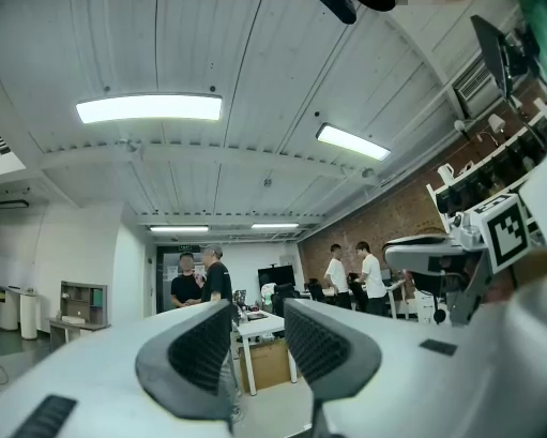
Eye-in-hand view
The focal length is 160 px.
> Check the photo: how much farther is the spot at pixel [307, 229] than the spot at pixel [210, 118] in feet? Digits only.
14.5
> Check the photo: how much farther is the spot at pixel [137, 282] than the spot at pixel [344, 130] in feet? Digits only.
3.7
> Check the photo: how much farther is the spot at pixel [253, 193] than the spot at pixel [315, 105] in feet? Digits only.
5.0
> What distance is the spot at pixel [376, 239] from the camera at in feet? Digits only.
11.0
